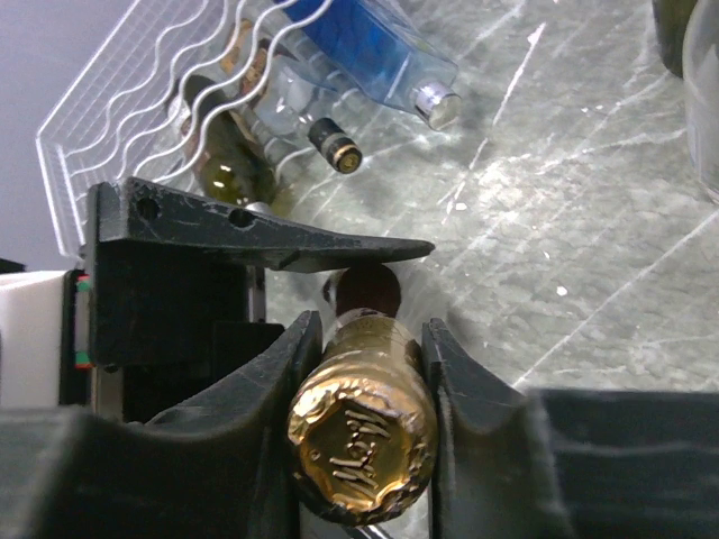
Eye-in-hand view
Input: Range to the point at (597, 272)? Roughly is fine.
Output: Around 13 inches.
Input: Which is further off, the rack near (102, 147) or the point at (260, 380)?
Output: That's the rack near (102, 147).
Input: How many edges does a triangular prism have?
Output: A triangular prism has nine edges.
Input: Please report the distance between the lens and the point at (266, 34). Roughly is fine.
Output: It's 20 inches away.
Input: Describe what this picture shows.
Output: A black gripper is around a gold-capped bottle above a grey marbled surface, with more bottles lying in a white wire rack behind it.
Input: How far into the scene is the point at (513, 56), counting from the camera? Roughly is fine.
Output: Estimated at 16 inches.
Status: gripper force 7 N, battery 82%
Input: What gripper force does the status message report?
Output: The reported gripper force is 7 N.
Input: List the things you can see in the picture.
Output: Bottles, a white wire rack, black gripper, grey marbled surface
